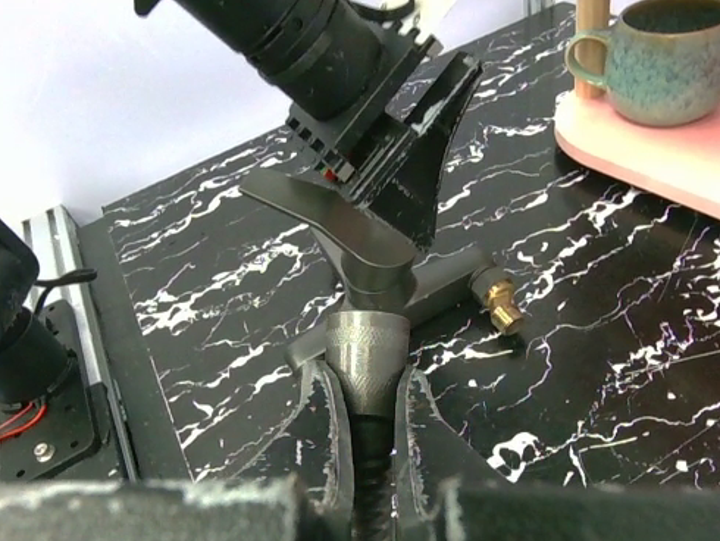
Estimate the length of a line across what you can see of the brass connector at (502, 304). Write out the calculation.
Real size ≈ 3.8 cm
Opposite edges: (495, 284), (512, 334)
Apparent size = √((512 − 495)² + (334 − 284)²) = 53 px
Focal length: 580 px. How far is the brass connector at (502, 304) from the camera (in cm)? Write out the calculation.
Distance from the camera = focal length × real size ÷ apparent size = 580 × 3.8 ÷ 53 = 41.6 cm
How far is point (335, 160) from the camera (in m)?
0.303
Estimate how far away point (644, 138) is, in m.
0.509
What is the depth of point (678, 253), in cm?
44.5
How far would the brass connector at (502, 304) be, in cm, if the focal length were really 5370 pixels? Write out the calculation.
Distance from the camera = focal length × real size ÷ apparent size = 5370 × 3.8 ÷ 53 = 385.0 cm
